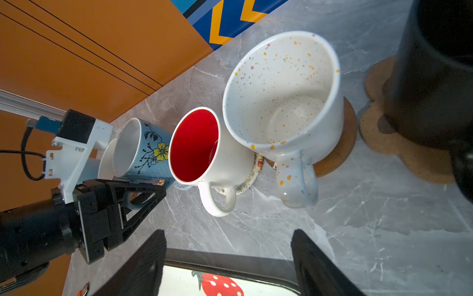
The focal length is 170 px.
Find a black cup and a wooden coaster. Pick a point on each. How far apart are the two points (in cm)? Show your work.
Black cup: at (422, 110), depth ≈ 10.8 cm
Wooden coaster: at (335, 158), depth ≈ 17.1 cm
Difference across the image ≈ 3.9 cm
Depth difference = 17.1 − 10.8 = 6.3 cm
Total distance = √(difference across the image² + depth difference²) = √(3.9² + 6.3²) = 7.4 cm
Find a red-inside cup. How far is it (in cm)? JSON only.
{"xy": [194, 140], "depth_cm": 23.5}
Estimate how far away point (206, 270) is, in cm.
21.7
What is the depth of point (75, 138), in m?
0.184
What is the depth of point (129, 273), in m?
0.064
